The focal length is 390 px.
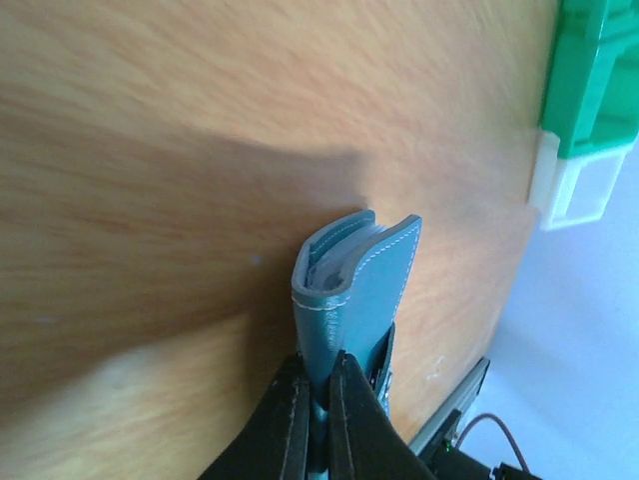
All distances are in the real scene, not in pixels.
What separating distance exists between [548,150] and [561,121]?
0.156 ft

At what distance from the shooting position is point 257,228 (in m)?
0.107

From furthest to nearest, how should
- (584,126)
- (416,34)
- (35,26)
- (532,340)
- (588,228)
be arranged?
(532,340)
(588,228)
(584,126)
(416,34)
(35,26)

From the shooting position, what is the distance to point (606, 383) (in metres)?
0.619

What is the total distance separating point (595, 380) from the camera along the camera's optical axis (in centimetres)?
62.7

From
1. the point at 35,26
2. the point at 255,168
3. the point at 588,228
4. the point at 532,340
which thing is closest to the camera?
the point at 35,26

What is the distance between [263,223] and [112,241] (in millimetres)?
41

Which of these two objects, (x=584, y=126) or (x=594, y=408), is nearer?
(x=584, y=126)

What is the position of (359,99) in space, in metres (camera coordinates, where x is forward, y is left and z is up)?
(0.126, -0.014, 0.044)

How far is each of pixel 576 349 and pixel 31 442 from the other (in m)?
0.756

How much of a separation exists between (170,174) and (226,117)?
0.018m

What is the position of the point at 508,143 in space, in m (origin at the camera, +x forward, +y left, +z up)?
(0.311, -0.154, 0.075)

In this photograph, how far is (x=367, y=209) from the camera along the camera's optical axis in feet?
0.505

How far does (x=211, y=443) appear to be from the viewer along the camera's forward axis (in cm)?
12.0

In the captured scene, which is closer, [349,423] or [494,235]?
[349,423]

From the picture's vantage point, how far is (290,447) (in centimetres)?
5.8

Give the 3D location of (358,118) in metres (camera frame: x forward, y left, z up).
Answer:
(0.129, -0.014, 0.039)

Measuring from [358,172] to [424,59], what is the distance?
0.055 metres

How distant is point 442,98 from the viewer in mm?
179

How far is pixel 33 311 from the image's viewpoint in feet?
0.221

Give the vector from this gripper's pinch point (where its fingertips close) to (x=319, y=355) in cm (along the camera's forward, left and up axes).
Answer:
(-2.0, 0.0, 1.1)

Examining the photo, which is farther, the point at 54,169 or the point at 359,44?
the point at 359,44

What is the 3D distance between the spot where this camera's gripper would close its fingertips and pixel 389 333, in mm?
45

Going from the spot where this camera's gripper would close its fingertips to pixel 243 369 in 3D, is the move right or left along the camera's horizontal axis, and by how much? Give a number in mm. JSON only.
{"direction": "left", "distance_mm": 24}

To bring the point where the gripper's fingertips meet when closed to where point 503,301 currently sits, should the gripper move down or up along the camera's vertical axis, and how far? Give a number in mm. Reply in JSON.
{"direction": "down", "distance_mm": 72}

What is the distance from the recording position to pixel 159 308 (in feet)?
0.291

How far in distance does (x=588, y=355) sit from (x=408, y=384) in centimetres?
50.5
